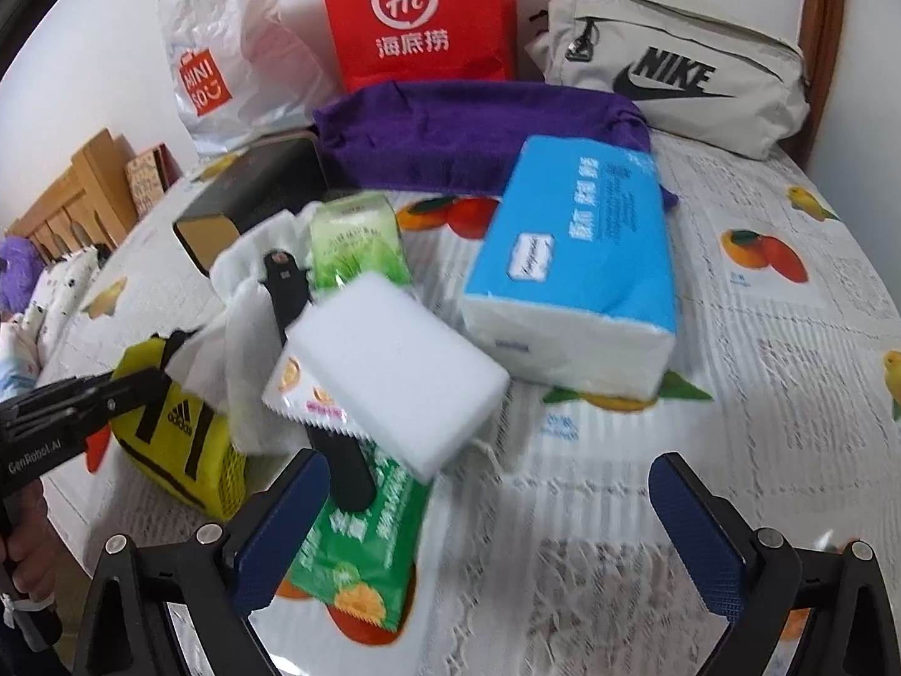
- If something were placed exactly halfway between the yellow pouch and the green packet located at (354, 230), would it appear to the right of the yellow pouch?
(A) yes (B) no
- A
- Suppose the left side of the image were blacked out. Would the yellow pouch be hidden?
(A) yes (B) no
- A
- If someone behind the camera can't find the green packet located at (354, 230), should I say check to the right or left of the tissue pack?
(A) right (B) left
- B
- If the white sponge block located at (409, 380) were moved halfway toward the tissue pack, would it then be right of the tissue pack in the camera's view?
(A) yes (B) no
- B
- If the robot must leave behind whichever item appears nearer the top of the photo, which of the tissue pack or the yellow pouch does it take?
(A) the tissue pack (B) the yellow pouch
- B
